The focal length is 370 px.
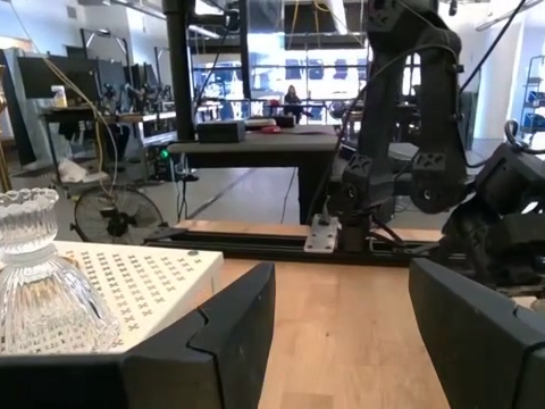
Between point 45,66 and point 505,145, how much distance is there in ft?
15.136

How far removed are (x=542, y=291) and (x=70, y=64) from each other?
4.722 metres

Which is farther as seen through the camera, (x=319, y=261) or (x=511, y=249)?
(x=319, y=261)

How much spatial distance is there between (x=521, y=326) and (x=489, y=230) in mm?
385

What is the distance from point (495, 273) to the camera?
1.228 ft

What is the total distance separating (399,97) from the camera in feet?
1.698

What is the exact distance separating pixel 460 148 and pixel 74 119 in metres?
4.495

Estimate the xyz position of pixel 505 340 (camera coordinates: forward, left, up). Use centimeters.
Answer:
(5.9, -4.0, -2.3)

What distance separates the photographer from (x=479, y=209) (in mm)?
430

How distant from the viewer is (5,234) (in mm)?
196

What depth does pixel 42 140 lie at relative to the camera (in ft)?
15.696

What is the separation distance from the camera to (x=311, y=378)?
1.206 feet

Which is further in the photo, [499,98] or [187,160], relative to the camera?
[499,98]

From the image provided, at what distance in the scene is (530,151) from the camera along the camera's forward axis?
0.397 m

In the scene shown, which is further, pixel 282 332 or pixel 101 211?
pixel 101 211

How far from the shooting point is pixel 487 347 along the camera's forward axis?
0.065 meters

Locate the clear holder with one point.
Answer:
(25,284)

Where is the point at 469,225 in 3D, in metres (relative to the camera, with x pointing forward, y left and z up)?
(0.425, -0.240, -0.026)
